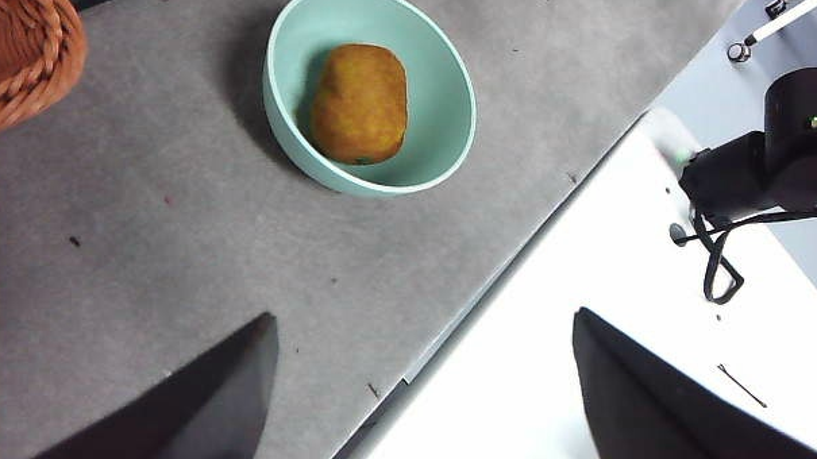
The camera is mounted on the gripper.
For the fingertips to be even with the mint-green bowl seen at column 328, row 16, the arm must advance 256 mm.
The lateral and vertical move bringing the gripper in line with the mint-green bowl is 57 mm left and 36 mm up.
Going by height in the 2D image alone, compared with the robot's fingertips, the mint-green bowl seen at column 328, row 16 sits higher.
